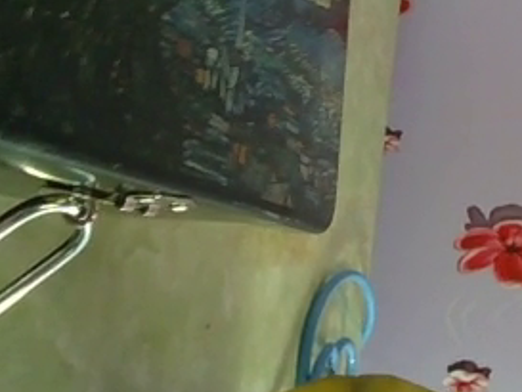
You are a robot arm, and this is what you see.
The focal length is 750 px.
Query: How far does the camera sit from the surface at <241, 190> in cm? Roughly is fine. Digits only.
Result: 20
Query: What distance separates the surface at <104, 306> from the camera in cm? Roughly is fine. Digits only.
Result: 30
Query: The surface at <511, 262> or the surface at <343, 295>: which one is farther away from the camera?
Result: surface at <511, 262>
Query: By how much does the camera's distance to the surface at <261, 280> exceed its distance to the surface at <37, 10> in cm? Roughly is fine. Digits only.
Result: 34
Query: Depth of the surface at <270, 238> from the viewer in cm? Roughly is fine. Digits only.
Result: 47
